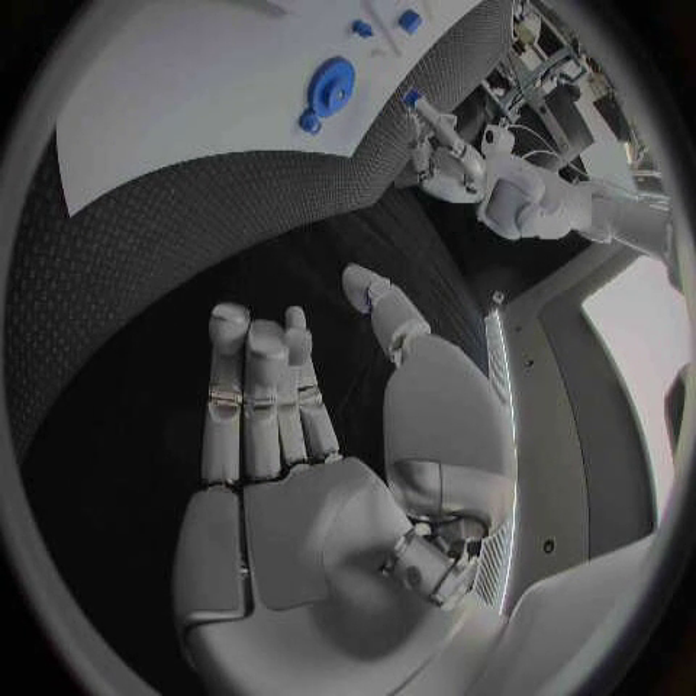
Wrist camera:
Prompt: Which has the lower depth value, the surface at 395,158 or the surface at 480,274?
Response: In the comparison between the surface at 395,158 and the surface at 480,274, the closer to the camera is the surface at 395,158.

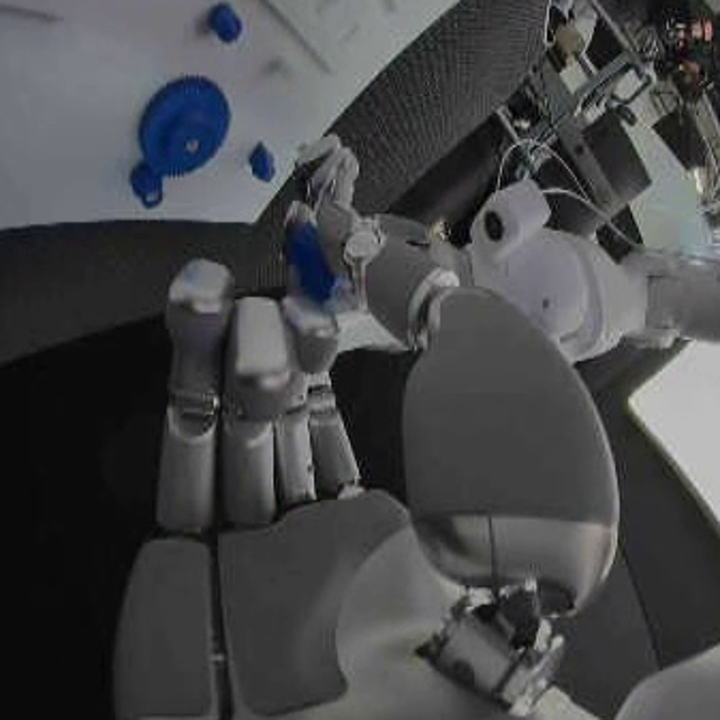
Prompt: Which has the lower depth value, the surface at 124,246 or the surface at 274,60?
Response: In the comparison between the surface at 124,246 and the surface at 274,60, the closer to the camera is the surface at 274,60.

